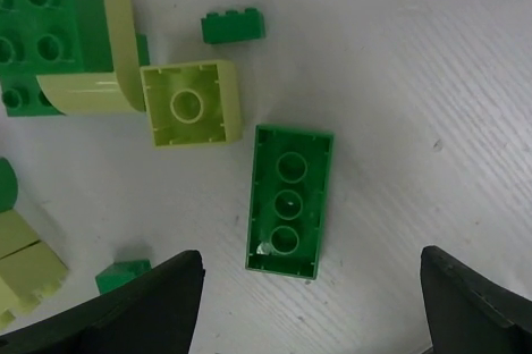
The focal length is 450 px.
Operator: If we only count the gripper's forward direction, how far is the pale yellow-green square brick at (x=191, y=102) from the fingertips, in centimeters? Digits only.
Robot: 5.9
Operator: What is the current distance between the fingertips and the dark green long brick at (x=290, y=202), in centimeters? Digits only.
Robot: 4.4
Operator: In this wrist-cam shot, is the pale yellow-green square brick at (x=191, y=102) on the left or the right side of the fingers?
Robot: left
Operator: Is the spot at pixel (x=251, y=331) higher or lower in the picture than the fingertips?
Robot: lower
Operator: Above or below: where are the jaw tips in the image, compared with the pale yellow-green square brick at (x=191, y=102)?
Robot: below
